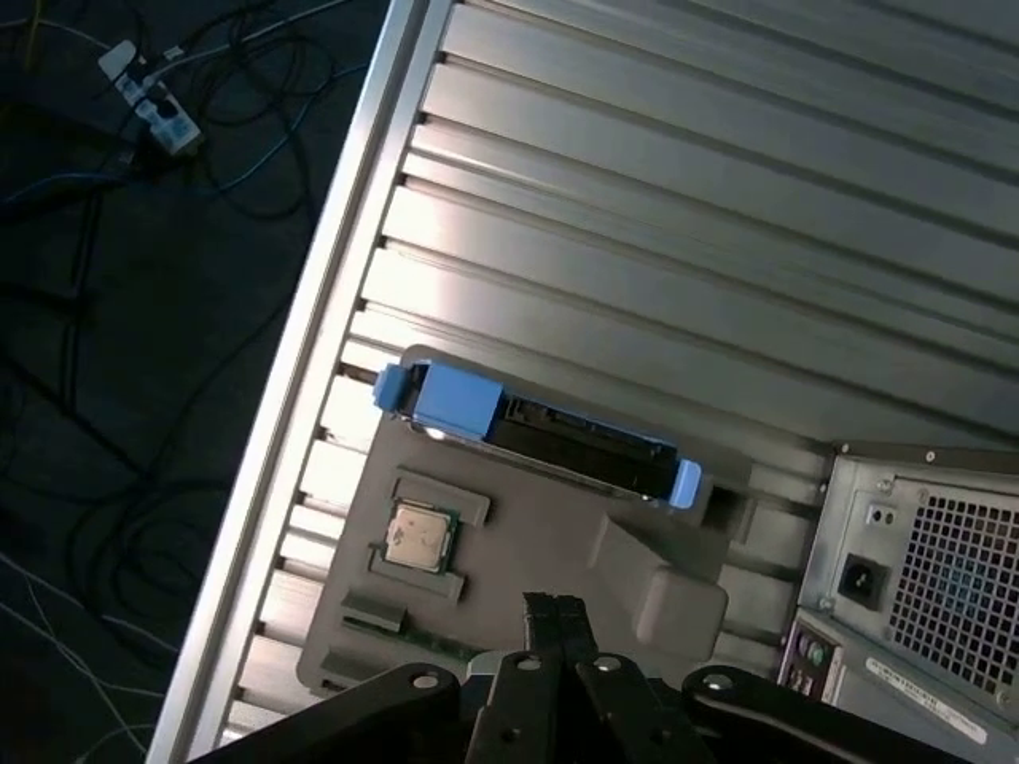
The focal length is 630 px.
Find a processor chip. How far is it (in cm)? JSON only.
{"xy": [419, 537], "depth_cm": 35.2}
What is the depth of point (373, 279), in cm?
37.5
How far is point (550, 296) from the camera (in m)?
0.380
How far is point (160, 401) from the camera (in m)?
1.167
